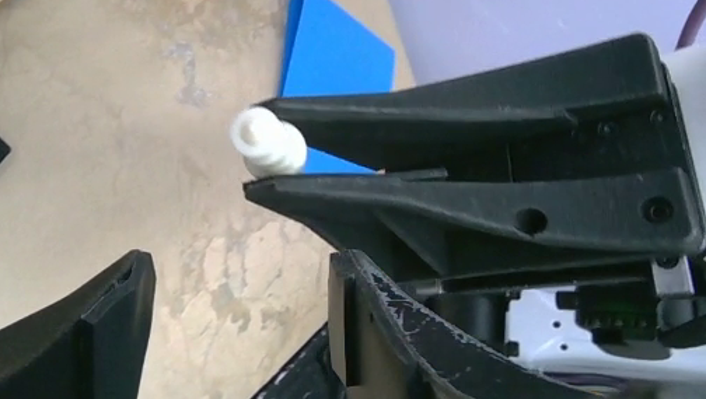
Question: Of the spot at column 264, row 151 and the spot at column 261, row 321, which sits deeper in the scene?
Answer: The spot at column 261, row 321

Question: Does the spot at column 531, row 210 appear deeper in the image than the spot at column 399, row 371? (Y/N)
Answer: Y

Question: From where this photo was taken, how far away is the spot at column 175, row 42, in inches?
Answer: 18.5 inches

